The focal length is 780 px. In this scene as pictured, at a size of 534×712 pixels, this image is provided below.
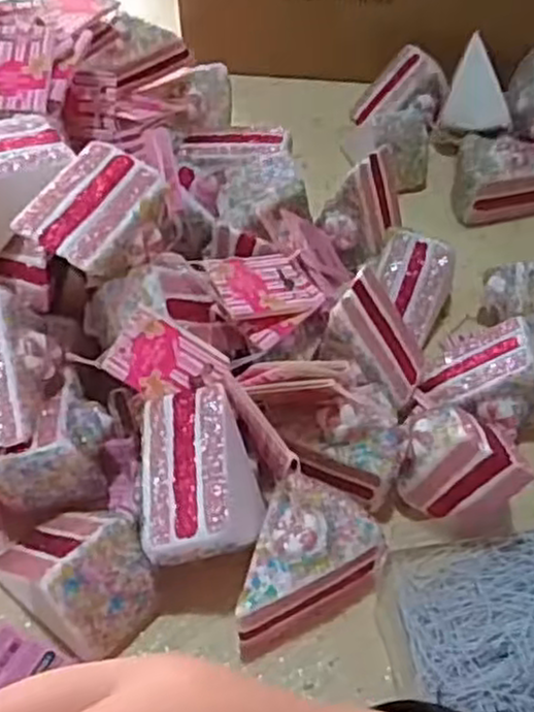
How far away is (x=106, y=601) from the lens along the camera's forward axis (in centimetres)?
39.5

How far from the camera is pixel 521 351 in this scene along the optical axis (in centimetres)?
48.7

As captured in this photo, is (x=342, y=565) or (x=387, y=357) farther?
(x=387, y=357)

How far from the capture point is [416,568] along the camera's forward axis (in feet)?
1.478

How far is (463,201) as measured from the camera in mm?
686

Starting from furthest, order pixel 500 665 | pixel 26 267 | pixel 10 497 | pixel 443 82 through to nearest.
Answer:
pixel 443 82 > pixel 26 267 > pixel 10 497 > pixel 500 665

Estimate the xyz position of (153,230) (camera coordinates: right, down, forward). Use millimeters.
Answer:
(-64, -71, 451)

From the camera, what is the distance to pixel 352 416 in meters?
0.445

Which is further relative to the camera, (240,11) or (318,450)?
(240,11)

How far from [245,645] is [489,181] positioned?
1.463 ft

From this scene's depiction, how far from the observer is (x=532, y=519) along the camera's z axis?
475 mm

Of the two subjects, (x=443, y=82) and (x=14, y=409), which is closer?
(x=14, y=409)

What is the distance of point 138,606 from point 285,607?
7.9 centimetres

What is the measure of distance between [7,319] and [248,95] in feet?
1.503

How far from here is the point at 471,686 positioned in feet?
1.265

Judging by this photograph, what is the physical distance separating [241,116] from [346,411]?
45.4 cm

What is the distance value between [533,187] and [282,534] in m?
0.434

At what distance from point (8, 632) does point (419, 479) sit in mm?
240

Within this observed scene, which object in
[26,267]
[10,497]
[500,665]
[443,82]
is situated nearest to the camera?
[500,665]

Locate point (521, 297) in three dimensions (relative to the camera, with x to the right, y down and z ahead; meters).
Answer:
(0.185, -0.042, 0.554)

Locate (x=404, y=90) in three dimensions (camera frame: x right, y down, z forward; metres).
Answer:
(0.136, -0.258, 0.755)

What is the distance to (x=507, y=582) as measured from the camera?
426 mm

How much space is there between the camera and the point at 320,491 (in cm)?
42.4
